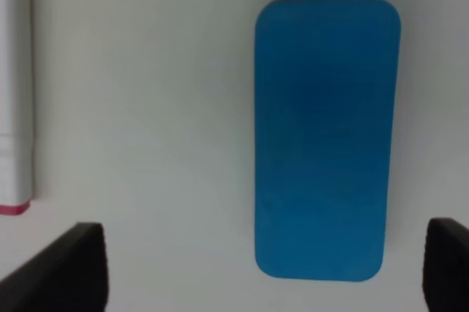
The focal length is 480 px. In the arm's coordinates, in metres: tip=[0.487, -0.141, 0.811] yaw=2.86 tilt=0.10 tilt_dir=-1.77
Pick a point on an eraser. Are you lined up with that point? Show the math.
Eraser: at (327, 135)
Spot straight below the gripper: (264, 156)
Gap right in the image ≈ 0.023 m
Gap up in the image ≈ 0.009 m
Image right, in the arm's axes = (cos(yaw), sin(yaw)) = (cos(2.86), sin(2.86)) = (-0.961, 0.278)
Image up, in the arm's axes = (-sin(yaw), cos(yaw)) = (-0.278, -0.961)
Move = gap right · image right + gap up · image up = 0.023 · (-0.961, 0.278) + 0.009 · (-0.278, -0.961) = (-0.025, -0.002) m
Goal = tip + move = (0.487, -0.141) + (-0.025, -0.002) = (0.462, -0.143) m
Distance to move = √((-0.025)² + (-0.002)²) = 0.025 m
Lined up (within 0.02 m)? 0.025 ≥ 0.02, so no
